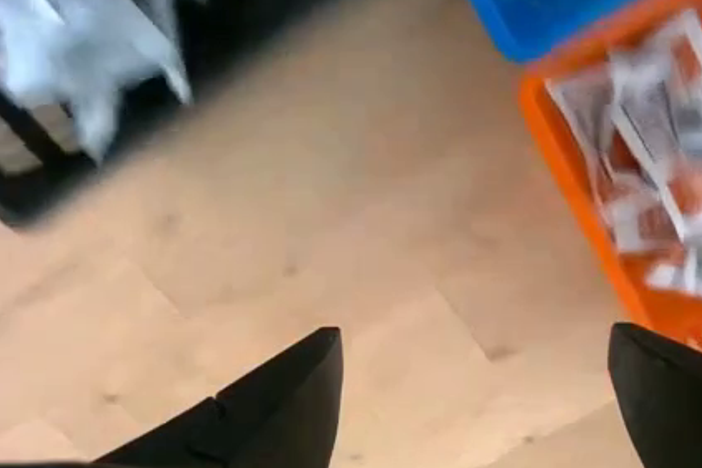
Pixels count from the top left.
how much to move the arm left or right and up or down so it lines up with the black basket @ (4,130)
14.4 cm left and 3.3 cm up
